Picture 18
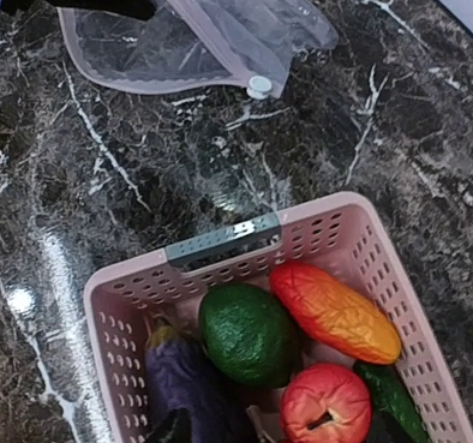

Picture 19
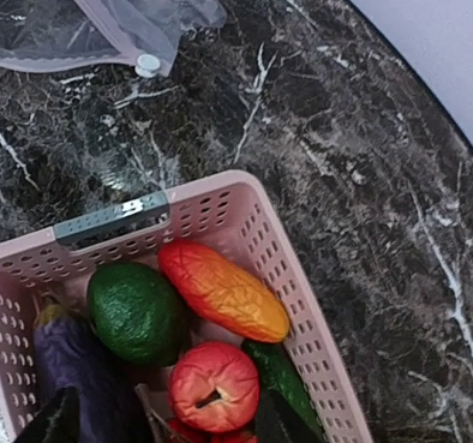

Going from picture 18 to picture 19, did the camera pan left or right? Right
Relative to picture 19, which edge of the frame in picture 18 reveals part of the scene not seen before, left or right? Left
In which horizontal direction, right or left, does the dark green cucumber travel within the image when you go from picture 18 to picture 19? Left
